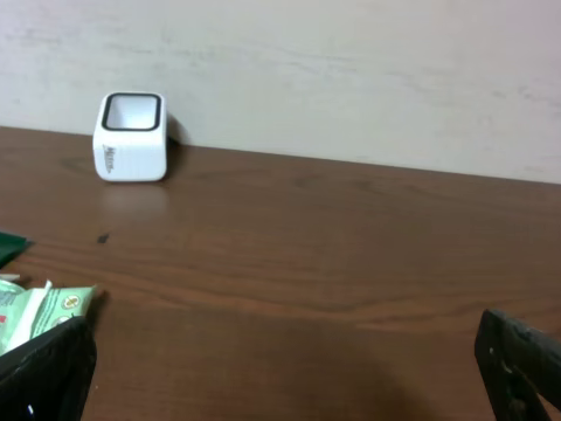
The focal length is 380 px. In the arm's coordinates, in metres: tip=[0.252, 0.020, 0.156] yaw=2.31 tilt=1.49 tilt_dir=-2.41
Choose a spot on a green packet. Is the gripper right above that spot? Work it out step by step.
Green packet: pixel (20, 311)
Going straight down, the gripper lands: below the picture
Offset right in the picture ≈ -0.177 m
Offset up in the picture ≈ 0.131 m
Picture right, in the arm's axes = (cos(yaw), sin(yaw)) = (cos(2.31), sin(2.31)) = (-0.674, 0.739)
Picture up, in the arm's axes = (-sin(yaw), cos(yaw)) = (-0.739, -0.674)
Move = offset right * picture right + offset up * picture up = -0.177 * (-0.674, 0.739) + 0.131 * (-0.739, -0.674) = (0.022, -0.219) m
Target = tip + move = (0.252, 0.020) + (0.022, -0.219) = (0.274, -0.199) m
Distance to move = sqrt(0.022^2 + (-0.219)^2) = 0.220 m
Lined up (within 0.02 m)? 0.220 >= 0.02, so no
